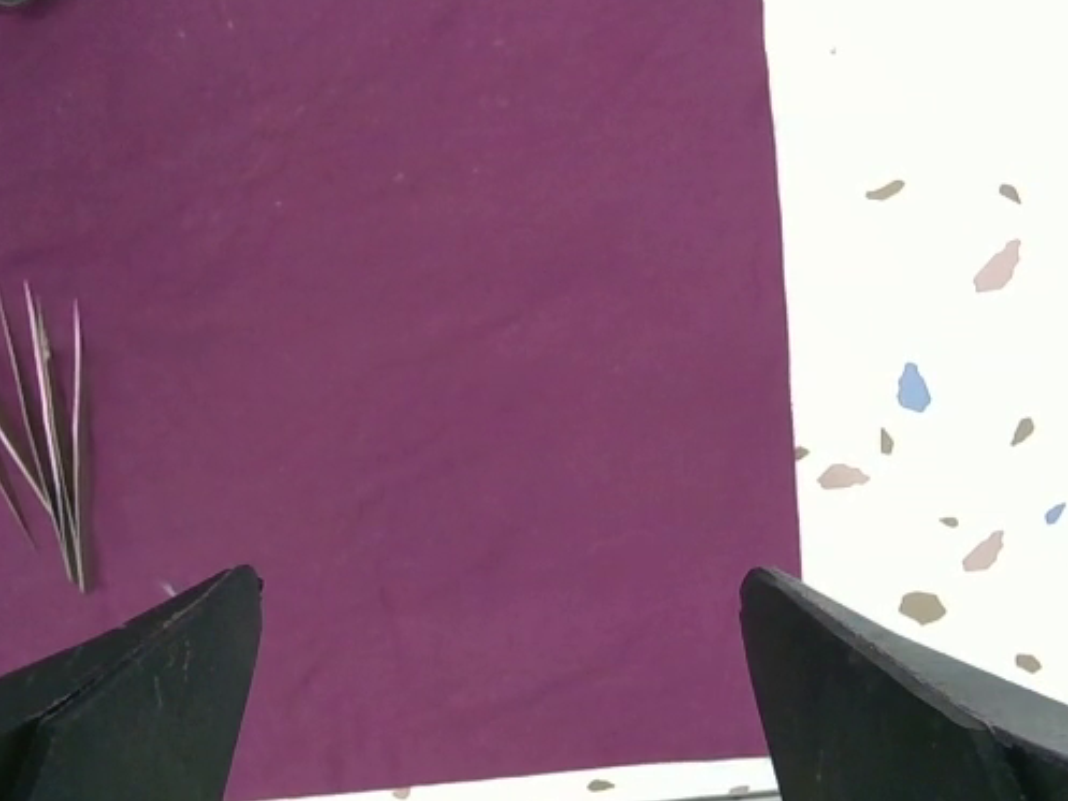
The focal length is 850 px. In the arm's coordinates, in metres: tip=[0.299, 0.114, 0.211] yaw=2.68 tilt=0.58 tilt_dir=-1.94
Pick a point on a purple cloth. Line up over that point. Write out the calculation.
Purple cloth: at (415, 239)
Where the gripper would land: (536, 386)
Offset right in the image: about -0.045 m
Offset up in the image: about 0.058 m
Image right, in the arm's axes = (cos(yaw), sin(yaw)) = (cos(2.68), sin(2.68)) = (-0.895, 0.445)
Image up, in the arm's axes = (-sin(yaw), cos(yaw)) = (-0.445, -0.895)
Move = offset right * image right + offset up * image up = -0.045 * (-0.895, 0.445) + 0.058 * (-0.445, -0.895) = (0.014, -0.072) m
Target = tip + move = (0.299, 0.114) + (0.014, -0.072) = (0.313, 0.042) m
Length of the move = sqrt(0.014^2 + (-0.072)^2) = 0.073 m
Lined up to begin with (within 0.02 m)? 0.073 >= 0.02, so no
